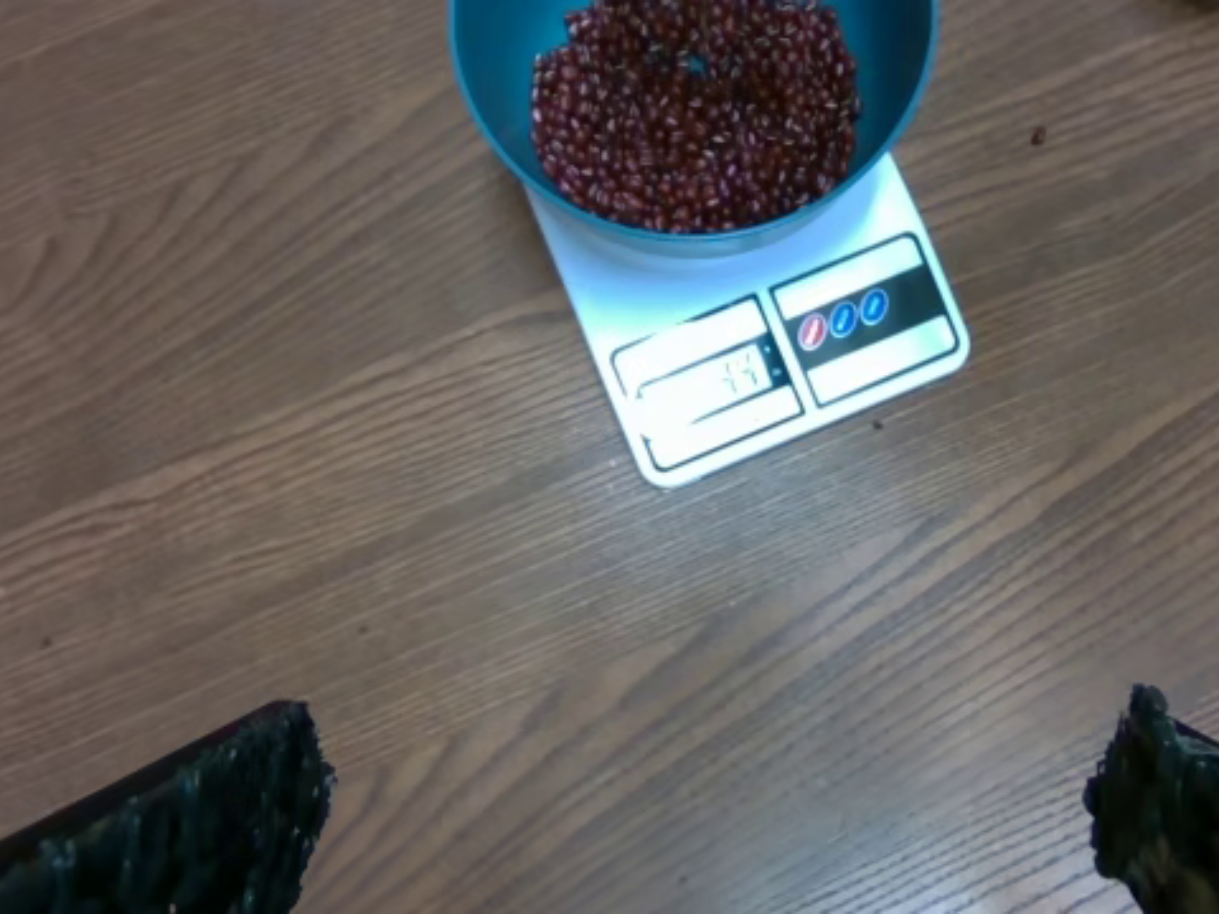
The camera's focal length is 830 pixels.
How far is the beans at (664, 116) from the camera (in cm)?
33.2
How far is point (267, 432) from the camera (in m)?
0.37
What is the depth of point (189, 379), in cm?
36.9
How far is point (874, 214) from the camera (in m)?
0.36
